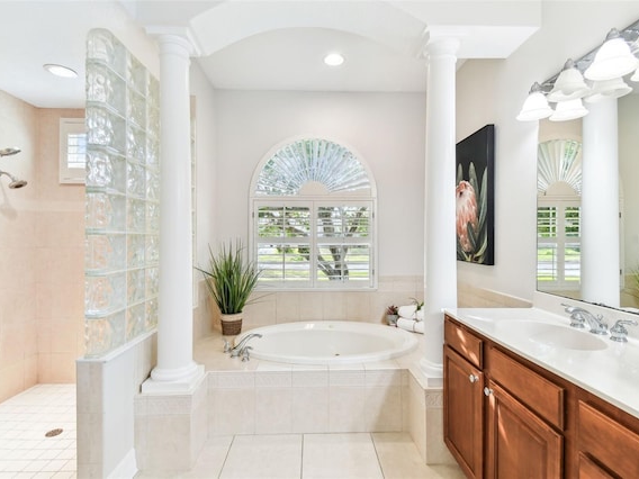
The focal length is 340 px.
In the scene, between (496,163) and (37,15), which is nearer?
(37,15)

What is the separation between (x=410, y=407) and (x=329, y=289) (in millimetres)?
1379

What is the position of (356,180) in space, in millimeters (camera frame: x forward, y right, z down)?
(3418, 360, -587)

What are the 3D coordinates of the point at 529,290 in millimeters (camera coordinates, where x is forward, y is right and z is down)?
(2109, 1269, 309)

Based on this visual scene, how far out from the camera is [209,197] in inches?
123

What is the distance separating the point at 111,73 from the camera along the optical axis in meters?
1.71

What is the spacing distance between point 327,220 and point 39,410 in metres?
2.73

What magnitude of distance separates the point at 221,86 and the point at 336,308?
241cm

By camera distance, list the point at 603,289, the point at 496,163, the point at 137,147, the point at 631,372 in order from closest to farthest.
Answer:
the point at 631,372, the point at 603,289, the point at 137,147, the point at 496,163

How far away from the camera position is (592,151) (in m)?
1.65

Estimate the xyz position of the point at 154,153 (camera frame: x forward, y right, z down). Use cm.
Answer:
(216, -105, -55)

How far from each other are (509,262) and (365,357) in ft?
3.75

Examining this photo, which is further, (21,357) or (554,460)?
(21,357)

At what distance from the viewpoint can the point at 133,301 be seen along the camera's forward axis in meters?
1.91

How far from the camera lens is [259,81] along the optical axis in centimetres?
316

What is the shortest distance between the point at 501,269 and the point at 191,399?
83.6 inches

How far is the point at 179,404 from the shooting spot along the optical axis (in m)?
1.86

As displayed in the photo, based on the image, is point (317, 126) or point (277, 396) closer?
point (277, 396)

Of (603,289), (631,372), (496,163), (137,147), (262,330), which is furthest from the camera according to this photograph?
(262,330)

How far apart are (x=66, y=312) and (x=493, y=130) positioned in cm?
367

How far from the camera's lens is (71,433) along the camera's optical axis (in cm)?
223

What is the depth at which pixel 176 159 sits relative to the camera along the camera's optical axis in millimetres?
1894

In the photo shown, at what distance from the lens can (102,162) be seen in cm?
166
